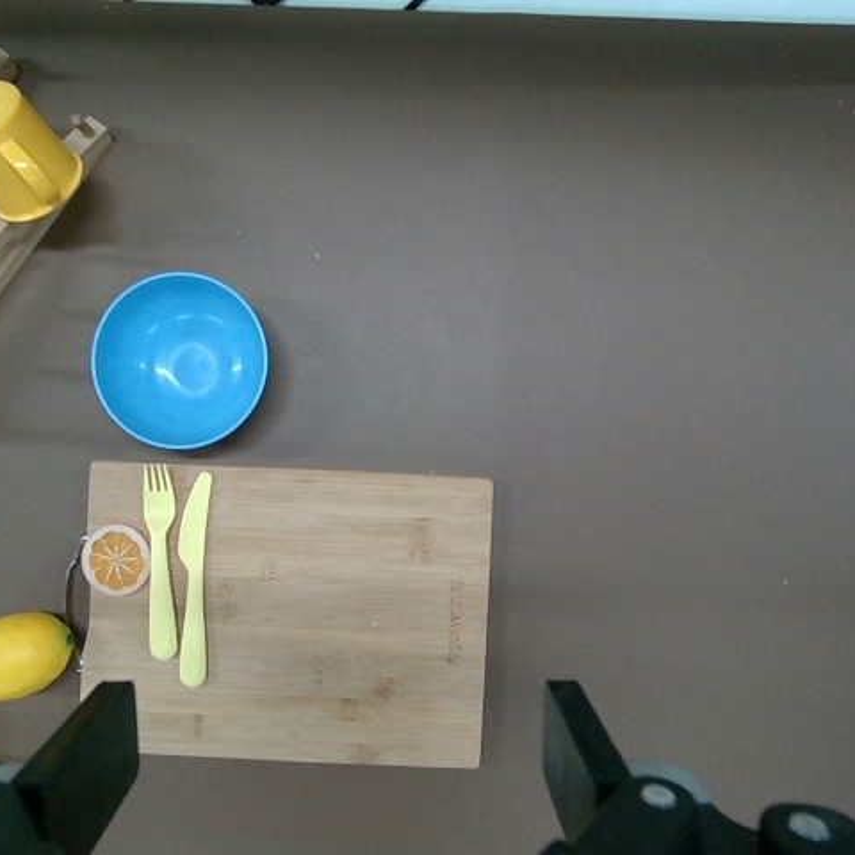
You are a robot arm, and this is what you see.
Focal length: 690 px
How far must the arm move sideways so the gripper is aligned with the orange seen at (116, 553)?
A. right 208 mm B. left 208 mm
B
how far ahead of the gripper tips is the cutting board seen at (350, 578) along its axis
A. 392 mm B. 252 mm C. 162 mm
A
How far off is the orange seen at (116, 553) from whoever took this picture?
A. 1153 mm B. 558 mm C. 2380 mm
B
